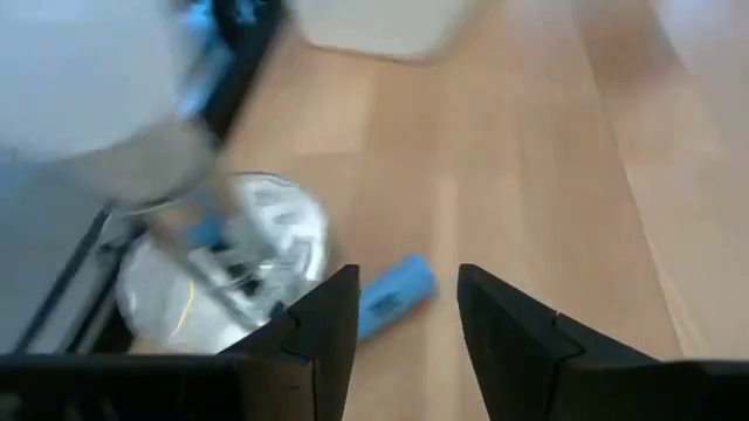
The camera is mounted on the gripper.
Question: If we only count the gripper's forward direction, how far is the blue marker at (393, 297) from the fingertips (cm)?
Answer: 4.3 cm

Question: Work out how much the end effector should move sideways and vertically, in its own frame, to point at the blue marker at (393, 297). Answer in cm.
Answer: left by 0.4 cm / down by 3.3 cm

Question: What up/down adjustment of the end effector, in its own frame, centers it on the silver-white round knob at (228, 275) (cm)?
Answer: down by 2.5 cm

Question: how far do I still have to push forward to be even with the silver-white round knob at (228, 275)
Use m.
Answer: 0.047 m

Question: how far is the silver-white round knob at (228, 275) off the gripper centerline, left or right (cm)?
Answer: left by 7.5 cm

